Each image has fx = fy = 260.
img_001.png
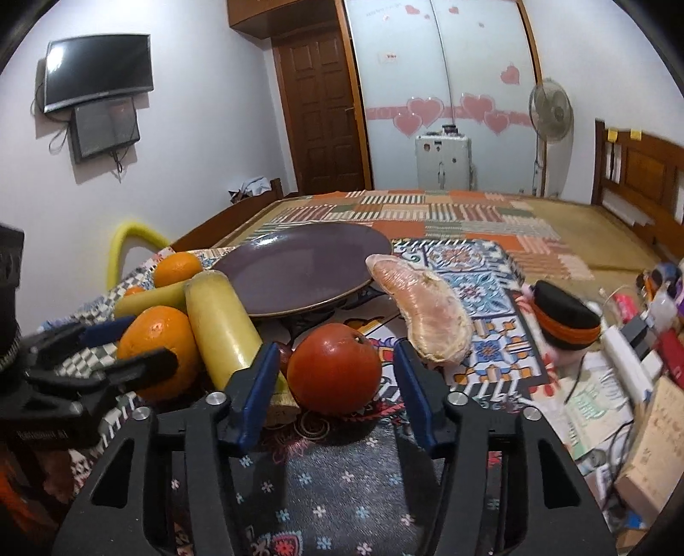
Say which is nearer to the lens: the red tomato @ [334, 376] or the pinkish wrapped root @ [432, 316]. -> the red tomato
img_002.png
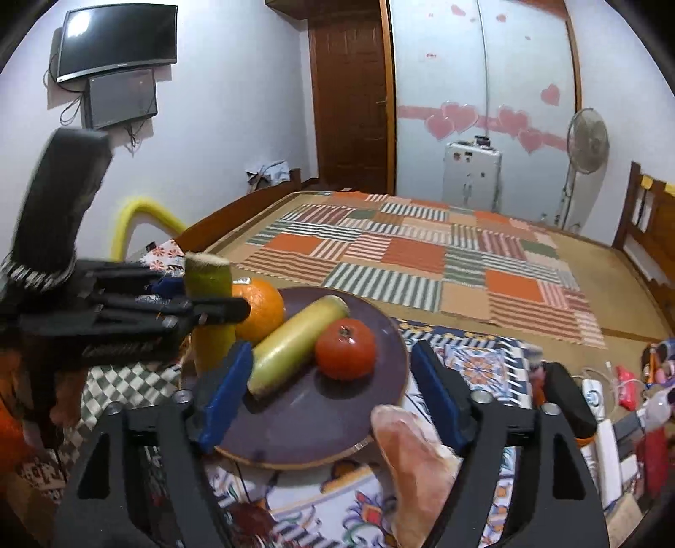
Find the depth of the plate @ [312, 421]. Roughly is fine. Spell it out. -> seventeen centimetres
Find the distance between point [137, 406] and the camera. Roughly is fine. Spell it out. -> eighteen centimetres
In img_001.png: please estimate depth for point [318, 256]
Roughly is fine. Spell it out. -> twenty-nine centimetres
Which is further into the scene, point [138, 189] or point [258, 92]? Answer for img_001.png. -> point [258, 92]
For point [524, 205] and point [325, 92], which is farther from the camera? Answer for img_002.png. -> point [325, 92]
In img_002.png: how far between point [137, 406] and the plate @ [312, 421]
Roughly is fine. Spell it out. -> seventeen centimetres
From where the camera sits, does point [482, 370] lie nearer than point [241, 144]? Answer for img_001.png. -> yep
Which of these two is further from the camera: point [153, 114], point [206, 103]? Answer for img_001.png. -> point [206, 103]
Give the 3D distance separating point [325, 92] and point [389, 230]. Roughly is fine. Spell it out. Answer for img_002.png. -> two hundred twenty centimetres
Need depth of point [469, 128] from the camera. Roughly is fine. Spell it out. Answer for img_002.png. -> one hundred forty-six centimetres
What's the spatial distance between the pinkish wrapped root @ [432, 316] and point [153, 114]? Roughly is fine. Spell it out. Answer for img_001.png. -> one hundred seventy-nine centimetres
